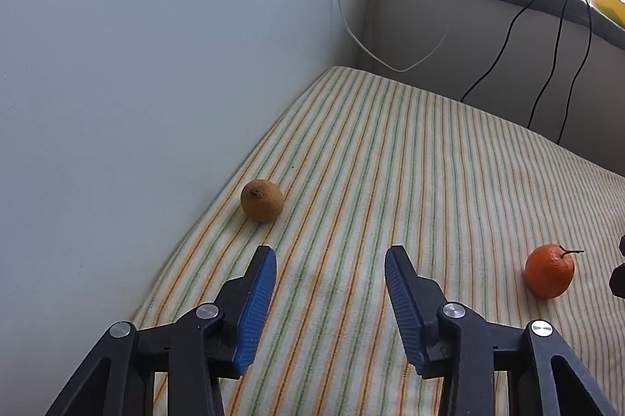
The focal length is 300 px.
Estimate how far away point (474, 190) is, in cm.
22.2
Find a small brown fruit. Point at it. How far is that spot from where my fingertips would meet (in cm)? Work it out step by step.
Where the fingertips would meet: at (330, 254), depth: about 13.1 cm
Small brown fruit: at (261, 195), depth: about 16.9 cm
Forward = object depth - fingertip depth = 16.9 - 13.1 = 3.8 cm
Right of the fingertips: about -3.9 cm
Down from the fingertips: about -2.3 cm
Total distance = sqrt(forward^2 + right^2 + down^2) = sqrt(3.8^2 + (-3.9)^2 + (-2.3)^2) = 5.9 cm
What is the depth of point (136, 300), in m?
0.126
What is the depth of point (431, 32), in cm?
42.3
